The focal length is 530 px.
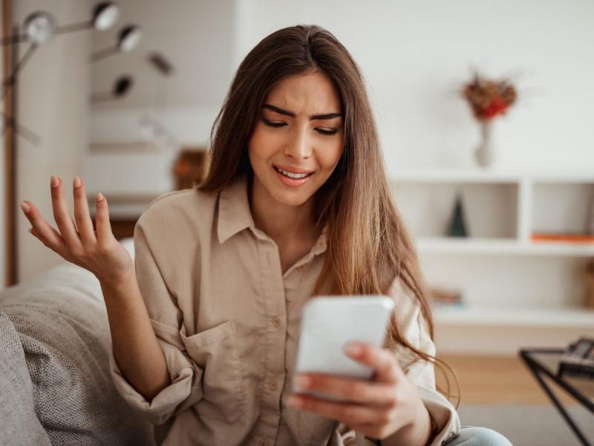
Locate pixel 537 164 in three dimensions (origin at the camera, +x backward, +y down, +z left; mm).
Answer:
(-3439, -379, -1567)

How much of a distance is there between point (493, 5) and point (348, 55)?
9.03 feet

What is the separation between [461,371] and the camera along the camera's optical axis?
10.2 ft

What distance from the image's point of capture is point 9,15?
354cm

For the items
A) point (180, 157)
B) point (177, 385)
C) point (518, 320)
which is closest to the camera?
point (177, 385)

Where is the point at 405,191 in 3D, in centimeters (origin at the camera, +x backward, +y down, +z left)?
(-353, -21, -73)

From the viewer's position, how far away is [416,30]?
3.43 metres

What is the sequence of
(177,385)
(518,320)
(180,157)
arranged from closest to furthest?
(177,385), (518,320), (180,157)

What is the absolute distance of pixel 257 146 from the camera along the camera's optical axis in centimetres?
108

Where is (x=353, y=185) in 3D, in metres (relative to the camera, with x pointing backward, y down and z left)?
(-1.11, -0.08, -0.12)

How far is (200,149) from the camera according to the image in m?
3.77

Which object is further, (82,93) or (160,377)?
(82,93)

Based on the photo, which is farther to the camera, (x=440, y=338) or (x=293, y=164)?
(x=440, y=338)

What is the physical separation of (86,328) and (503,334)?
120 inches

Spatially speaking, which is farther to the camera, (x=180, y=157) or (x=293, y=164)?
(x=180, y=157)

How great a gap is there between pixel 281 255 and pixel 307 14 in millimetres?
2699

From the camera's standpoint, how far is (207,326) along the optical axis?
1110mm

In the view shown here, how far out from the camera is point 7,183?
140 inches

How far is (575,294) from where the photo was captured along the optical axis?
3.47 metres

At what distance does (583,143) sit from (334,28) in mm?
1771

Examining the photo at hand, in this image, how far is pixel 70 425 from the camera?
906 mm

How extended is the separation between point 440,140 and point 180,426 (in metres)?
2.81

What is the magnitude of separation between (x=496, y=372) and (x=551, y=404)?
0.47 m
